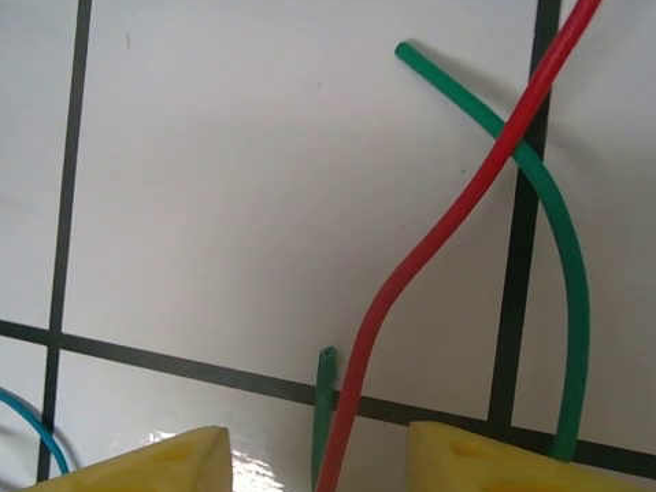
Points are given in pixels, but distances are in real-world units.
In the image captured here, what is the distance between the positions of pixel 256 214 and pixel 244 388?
0.117 ft

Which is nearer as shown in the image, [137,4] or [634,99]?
[634,99]

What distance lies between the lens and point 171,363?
11.5 cm

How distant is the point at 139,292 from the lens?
0.118 meters

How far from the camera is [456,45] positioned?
9.8 cm

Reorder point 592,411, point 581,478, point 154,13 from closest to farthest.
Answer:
point 581,478, point 592,411, point 154,13

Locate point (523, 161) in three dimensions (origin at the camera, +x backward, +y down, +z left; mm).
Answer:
(-93, -14, -33)

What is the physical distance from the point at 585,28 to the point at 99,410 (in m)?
0.124

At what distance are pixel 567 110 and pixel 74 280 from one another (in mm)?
109

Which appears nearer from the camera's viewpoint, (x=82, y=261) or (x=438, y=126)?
(x=438, y=126)

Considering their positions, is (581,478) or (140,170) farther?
(140,170)

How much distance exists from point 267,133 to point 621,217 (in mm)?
66

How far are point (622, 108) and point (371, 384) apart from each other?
2.52 inches

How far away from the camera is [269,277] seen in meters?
0.109

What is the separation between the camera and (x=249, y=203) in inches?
4.33

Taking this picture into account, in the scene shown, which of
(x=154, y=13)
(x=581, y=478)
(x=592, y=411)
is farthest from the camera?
(x=154, y=13)

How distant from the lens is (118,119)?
120mm

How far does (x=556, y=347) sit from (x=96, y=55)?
0.114 meters

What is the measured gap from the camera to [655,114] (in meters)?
0.089

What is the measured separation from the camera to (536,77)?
0.091 m

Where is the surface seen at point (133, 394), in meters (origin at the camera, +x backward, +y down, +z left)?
(-0.118, 0.033, 0.043)

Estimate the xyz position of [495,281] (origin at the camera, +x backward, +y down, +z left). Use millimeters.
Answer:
(-96, 6, -29)

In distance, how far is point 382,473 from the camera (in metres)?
0.102
